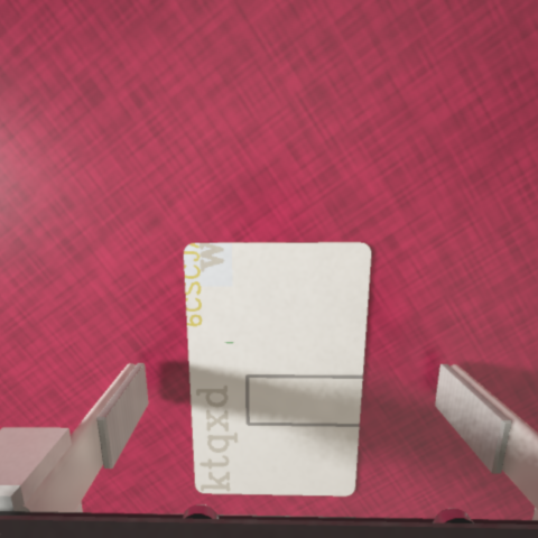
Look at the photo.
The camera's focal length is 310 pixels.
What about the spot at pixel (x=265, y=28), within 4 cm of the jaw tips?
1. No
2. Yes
1
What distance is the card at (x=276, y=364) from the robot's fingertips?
0.7 cm
